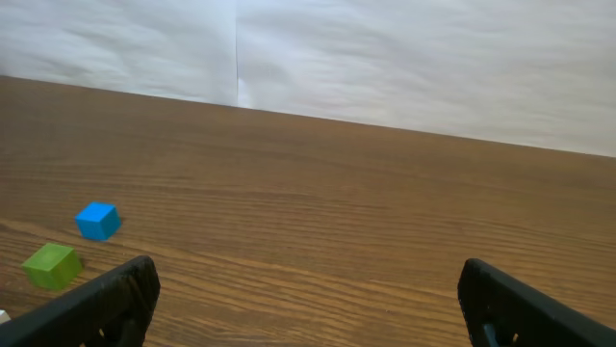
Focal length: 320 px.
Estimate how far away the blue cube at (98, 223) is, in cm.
32.8
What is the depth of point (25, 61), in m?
0.662
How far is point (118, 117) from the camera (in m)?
0.564
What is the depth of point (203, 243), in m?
0.332
